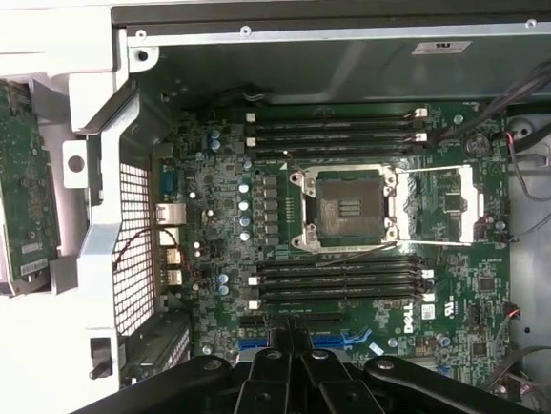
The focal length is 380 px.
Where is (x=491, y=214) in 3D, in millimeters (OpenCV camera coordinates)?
(193, 7, 336)

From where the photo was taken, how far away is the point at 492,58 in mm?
244

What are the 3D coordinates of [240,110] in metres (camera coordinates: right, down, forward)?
(-0.030, -0.084, 0.328)

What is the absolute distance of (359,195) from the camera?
1.082 feet

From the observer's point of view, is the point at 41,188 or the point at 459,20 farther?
the point at 41,188

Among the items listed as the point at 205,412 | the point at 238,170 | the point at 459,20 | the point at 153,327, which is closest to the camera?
the point at 205,412

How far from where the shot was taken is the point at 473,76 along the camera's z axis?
0.921 feet

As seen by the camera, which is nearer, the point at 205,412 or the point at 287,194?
the point at 205,412

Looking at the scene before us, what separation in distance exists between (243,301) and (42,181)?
0.643 feet

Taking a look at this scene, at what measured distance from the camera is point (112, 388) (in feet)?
0.581

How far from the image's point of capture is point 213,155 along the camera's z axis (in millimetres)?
329

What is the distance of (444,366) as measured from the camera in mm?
334

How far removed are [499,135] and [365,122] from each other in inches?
4.62

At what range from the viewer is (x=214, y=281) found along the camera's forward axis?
328 mm

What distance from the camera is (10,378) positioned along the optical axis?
0.341 meters

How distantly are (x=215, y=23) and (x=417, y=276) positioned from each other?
259mm

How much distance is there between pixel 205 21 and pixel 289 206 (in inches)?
7.06
